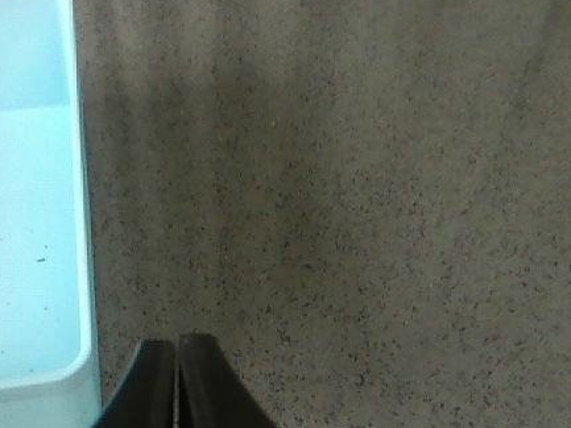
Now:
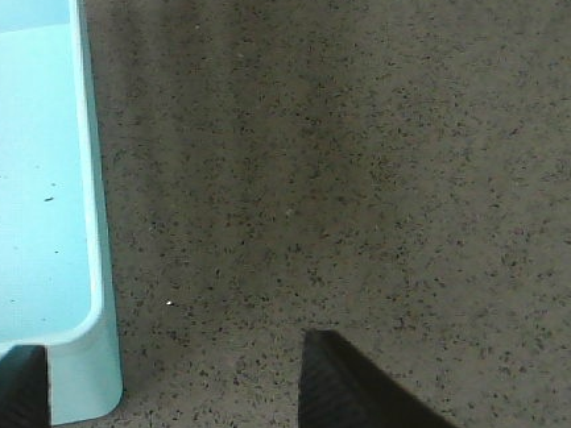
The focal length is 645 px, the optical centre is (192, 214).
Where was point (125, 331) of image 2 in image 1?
[107, 382]
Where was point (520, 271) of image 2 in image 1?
[468, 335]
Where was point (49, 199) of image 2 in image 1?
[41, 260]
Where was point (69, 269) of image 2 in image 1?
[57, 324]
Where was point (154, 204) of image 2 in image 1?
[138, 267]
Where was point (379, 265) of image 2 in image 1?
[342, 327]
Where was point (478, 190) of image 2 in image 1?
[431, 262]
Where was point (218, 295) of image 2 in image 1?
hidden
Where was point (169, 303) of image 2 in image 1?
hidden
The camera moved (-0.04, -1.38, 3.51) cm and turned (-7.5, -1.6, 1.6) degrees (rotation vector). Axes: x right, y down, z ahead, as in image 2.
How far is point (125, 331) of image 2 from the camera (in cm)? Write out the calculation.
Match in image 1: (107, 382)
Lens distortion: small
Corrected for the turn = (107, 382) rotated by (7.5, 1.6, -1.6) degrees = (131, 296)
Parallax in y = 296 - 331 = -35 px
Pixels from centre = 296 - 214 = 82 px
Depth = (focal length * move down - pixels from centre * move ahead) / parallax = (645 * (-1.38) - 82 * 3.51) / (-35) = (-890.1 - 287.82) / (-35) = -1177.92 / (-35) = 33.7 cm
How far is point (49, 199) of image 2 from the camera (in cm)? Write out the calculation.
Match in image 1: (41, 260)
Lens distortion: small
Corrected for the turn = (41, 260) rotated by (7.5, 1.6, -1.6) degrees = (60, 179)
Parallax in y = 179 - 199 = -20 px
Pixels from centre = 179 - 214 = -35 px
Depth = (focal length * move down - pixels from centre * move ahead) / parallax = (645 * (-1.38) - (-35) * 3.51) / (-20) = (-890.1 - (-122.85)) / (-20) = -767.25 / (-20) = 38.4 cm
